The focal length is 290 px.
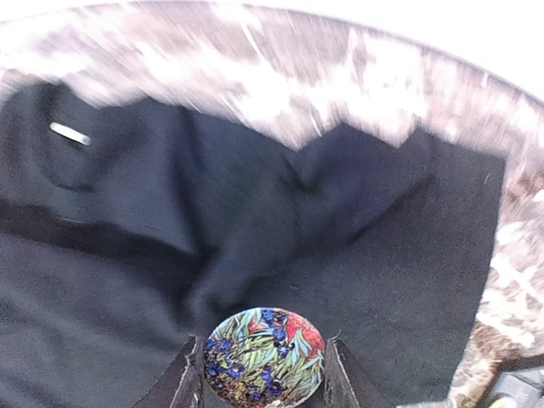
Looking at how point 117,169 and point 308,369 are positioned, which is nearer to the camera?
point 308,369

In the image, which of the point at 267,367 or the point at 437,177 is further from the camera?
the point at 437,177

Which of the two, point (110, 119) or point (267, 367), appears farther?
point (110, 119)

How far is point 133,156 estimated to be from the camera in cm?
19.3

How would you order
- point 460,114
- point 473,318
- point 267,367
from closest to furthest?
point 267,367, point 473,318, point 460,114

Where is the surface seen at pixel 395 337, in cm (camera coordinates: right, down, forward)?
(8.7, 8.8, 16.5)

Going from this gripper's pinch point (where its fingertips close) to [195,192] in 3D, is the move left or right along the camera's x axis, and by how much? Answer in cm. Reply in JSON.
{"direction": "left", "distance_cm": 4.5}

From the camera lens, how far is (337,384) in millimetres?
72

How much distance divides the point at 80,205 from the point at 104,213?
0.089 feet

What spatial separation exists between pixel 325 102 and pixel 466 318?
0.621ft

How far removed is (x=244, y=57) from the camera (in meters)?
0.217

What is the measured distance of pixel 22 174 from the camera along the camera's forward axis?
8.27 inches

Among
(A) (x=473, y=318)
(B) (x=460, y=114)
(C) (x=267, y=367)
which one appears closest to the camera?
(C) (x=267, y=367)

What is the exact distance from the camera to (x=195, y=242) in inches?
7.05

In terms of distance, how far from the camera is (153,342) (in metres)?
0.173

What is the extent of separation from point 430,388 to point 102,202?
274 millimetres

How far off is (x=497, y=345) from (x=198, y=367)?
222mm

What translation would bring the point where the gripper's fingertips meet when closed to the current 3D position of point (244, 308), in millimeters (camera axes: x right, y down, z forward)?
(-13, 14, 84)

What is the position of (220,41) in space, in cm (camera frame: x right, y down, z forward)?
(-3.7, -14.1, 22.3)

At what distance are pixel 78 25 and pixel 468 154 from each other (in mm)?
422

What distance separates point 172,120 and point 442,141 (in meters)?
0.200

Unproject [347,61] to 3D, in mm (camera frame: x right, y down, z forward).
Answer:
(67, -115, 209)

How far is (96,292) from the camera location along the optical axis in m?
0.185

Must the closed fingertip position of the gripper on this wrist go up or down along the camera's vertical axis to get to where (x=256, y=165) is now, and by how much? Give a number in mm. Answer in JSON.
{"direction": "up", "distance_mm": 78}

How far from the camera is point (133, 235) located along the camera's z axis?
0.603 feet

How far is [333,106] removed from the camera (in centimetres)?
20.2

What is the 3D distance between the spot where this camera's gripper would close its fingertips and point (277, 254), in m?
0.088
